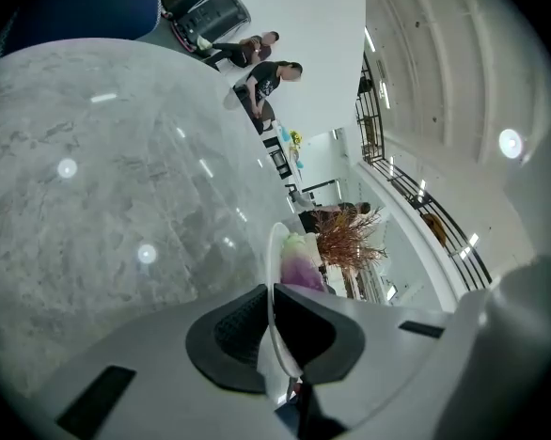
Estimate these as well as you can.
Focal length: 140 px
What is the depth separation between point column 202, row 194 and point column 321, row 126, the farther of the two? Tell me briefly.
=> Depth-wise, point column 321, row 126 exceeds point column 202, row 194 by 8.1 ft.
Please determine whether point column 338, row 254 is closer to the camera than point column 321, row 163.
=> Yes.
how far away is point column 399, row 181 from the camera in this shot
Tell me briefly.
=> Point column 399, row 181 appears at a camera distance of 12.1 ft.
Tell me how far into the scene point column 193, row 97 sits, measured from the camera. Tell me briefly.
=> Point column 193, row 97 appears at a camera distance of 0.6 ft.
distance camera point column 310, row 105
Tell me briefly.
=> Point column 310, row 105 lies at roughly 7.6 ft from the camera.
